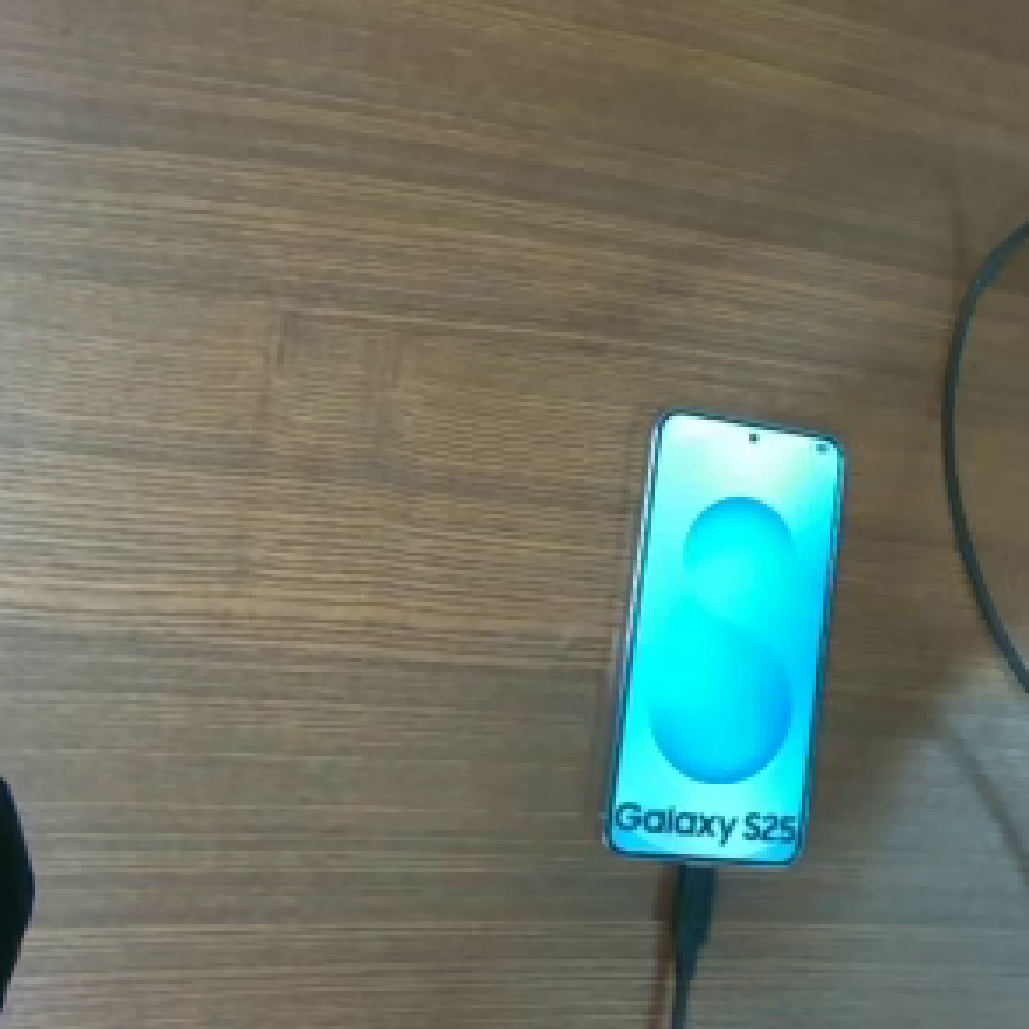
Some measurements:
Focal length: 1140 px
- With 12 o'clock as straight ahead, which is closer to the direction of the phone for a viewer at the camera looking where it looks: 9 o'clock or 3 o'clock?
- 3 o'clock
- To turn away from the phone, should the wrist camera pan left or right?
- left
